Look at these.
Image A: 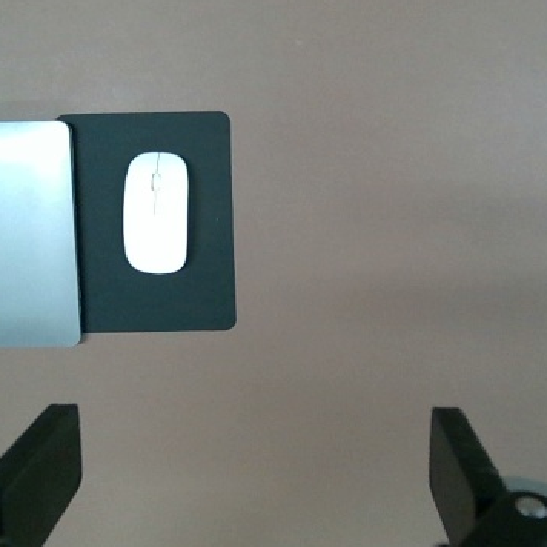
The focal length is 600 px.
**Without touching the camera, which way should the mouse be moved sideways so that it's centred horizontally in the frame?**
Right

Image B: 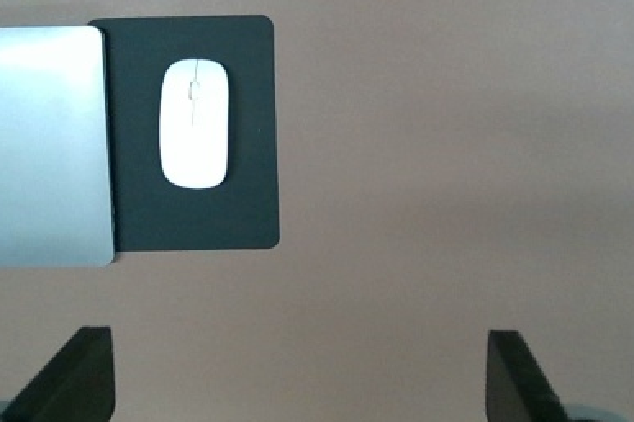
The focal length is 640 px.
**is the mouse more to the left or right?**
Left

